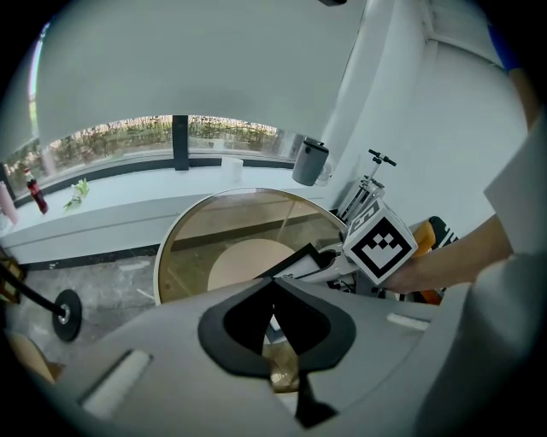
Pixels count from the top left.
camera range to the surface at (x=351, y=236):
14.0 centimeters
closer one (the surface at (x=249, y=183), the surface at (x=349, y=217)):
The surface at (x=249, y=183)
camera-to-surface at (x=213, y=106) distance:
47.4 centimeters
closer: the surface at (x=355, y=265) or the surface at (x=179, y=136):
The surface at (x=355, y=265)
